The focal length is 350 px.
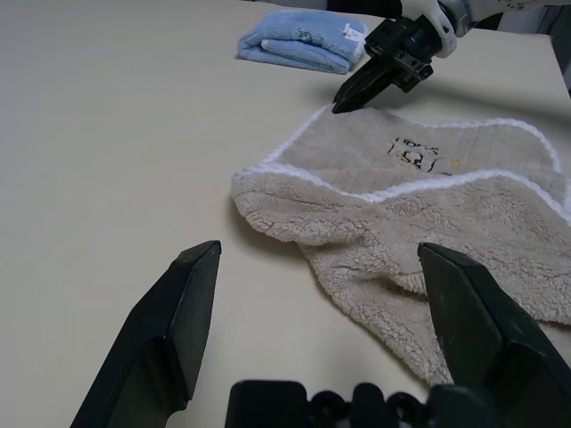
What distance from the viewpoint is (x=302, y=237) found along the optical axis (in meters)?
0.209

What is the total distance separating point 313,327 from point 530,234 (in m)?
0.153

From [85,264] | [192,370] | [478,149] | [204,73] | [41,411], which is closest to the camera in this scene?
[192,370]

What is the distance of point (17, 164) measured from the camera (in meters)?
0.311

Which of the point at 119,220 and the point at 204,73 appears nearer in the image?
the point at 119,220

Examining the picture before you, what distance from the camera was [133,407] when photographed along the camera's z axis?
0.067 metres

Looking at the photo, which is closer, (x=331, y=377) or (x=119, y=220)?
(x=331, y=377)

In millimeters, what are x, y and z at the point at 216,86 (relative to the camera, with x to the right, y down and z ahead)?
(-84, -161, 429)

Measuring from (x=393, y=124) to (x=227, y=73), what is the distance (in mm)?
233

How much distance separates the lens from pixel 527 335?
0.073 metres

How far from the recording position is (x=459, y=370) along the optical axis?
8.8 centimetres

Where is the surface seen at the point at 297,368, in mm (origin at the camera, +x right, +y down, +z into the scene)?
(7, 80, 186)

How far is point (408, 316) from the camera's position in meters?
0.201

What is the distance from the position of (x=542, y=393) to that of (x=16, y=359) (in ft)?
0.731

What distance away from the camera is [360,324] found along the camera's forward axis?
0.205 metres

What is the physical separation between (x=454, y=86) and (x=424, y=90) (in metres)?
0.048

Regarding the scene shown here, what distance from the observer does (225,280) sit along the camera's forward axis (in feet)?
0.723

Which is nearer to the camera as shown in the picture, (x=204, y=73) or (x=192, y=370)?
(x=192, y=370)

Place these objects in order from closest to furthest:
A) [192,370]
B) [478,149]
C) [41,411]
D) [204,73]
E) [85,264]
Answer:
[192,370], [41,411], [85,264], [478,149], [204,73]

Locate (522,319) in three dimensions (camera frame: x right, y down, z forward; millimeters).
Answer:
(53, 23, 77)

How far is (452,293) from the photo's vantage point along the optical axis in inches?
3.77

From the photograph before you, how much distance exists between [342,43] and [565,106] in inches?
11.25

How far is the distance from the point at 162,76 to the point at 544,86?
502mm
